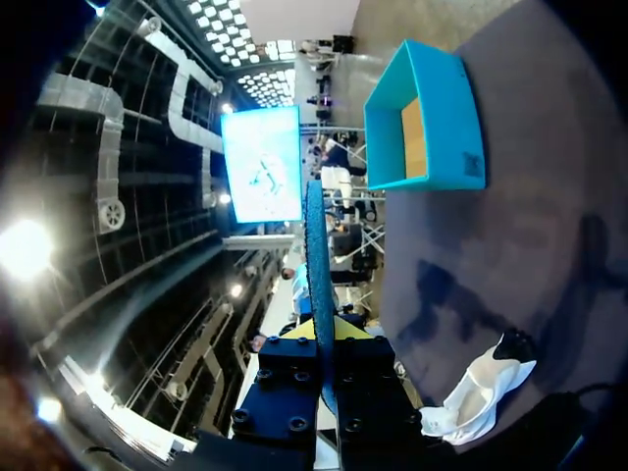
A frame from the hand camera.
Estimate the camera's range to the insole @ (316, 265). 0.08 m, roughly.
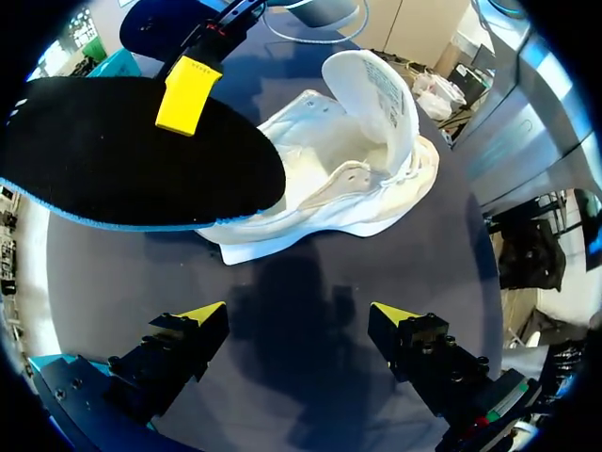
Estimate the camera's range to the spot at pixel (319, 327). 0.19 m, roughly.
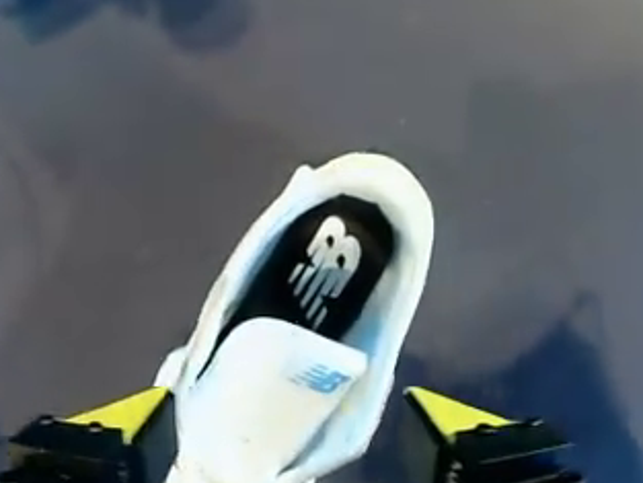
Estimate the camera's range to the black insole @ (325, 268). 0.23 m, roughly.
